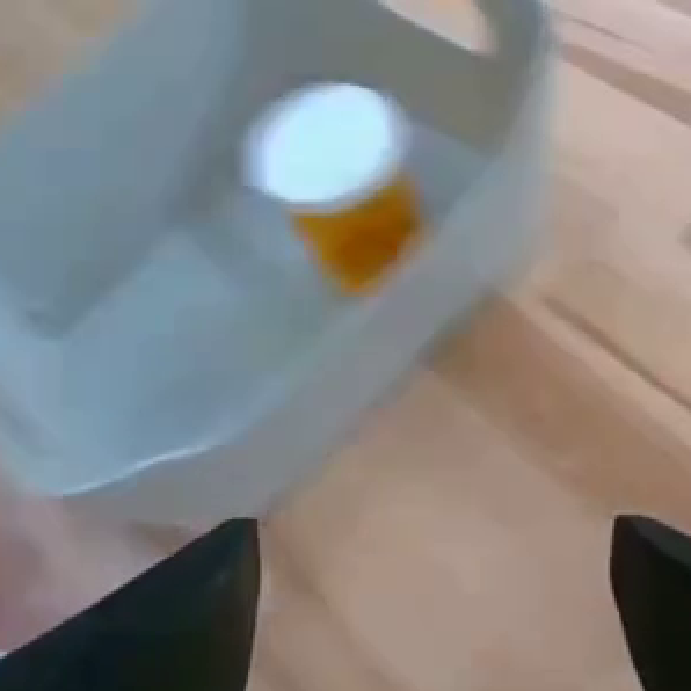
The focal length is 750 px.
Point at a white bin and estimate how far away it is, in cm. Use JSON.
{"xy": [151, 358], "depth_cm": 29.4}
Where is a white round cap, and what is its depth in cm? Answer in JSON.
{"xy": [325, 142], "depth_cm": 22.8}
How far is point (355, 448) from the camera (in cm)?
25.9
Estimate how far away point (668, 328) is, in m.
0.248
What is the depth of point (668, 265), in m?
0.257
